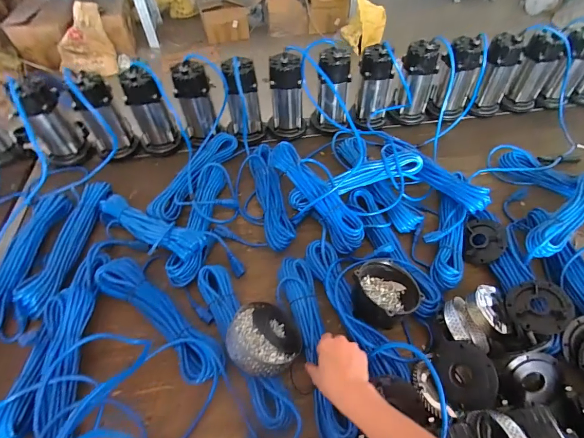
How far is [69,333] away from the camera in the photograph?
2.171ft

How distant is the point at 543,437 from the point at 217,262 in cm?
67.6

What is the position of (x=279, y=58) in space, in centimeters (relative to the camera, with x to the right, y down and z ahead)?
(-3.0, -42.6, 90.9)

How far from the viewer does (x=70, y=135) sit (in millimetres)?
1023

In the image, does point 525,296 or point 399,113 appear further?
point 399,113

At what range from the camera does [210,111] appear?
1020 millimetres

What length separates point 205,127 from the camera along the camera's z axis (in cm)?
103.9

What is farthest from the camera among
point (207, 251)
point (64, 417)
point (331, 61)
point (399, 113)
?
point (399, 113)

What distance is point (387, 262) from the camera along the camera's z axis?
695mm

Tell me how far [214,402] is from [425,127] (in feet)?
3.308

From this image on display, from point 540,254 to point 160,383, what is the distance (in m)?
0.828

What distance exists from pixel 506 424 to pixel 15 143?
4.640 ft

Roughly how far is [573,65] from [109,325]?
1482mm

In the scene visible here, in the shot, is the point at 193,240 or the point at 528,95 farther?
the point at 528,95

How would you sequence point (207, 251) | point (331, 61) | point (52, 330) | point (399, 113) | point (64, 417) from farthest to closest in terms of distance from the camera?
point (399, 113), point (331, 61), point (207, 251), point (52, 330), point (64, 417)

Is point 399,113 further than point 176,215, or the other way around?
point 399,113

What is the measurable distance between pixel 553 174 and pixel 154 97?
1100 millimetres

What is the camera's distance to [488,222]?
2.609ft

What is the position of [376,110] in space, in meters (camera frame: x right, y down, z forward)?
(0.271, -0.345, 1.073)

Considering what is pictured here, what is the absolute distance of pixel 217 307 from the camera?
27.60 inches

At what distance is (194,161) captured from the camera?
95.1 centimetres

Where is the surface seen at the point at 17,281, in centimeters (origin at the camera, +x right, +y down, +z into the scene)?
(-59.8, 13.8, 77.9)

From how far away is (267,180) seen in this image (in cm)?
91.5
